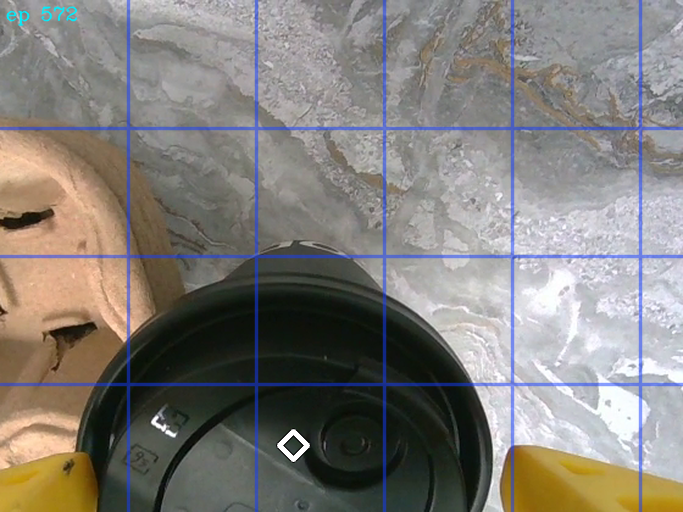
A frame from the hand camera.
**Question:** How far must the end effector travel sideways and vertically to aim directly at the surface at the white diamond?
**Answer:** left 0.1 cm / up 1.1 cm

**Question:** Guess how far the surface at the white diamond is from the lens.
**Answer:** approximately 8.5 cm

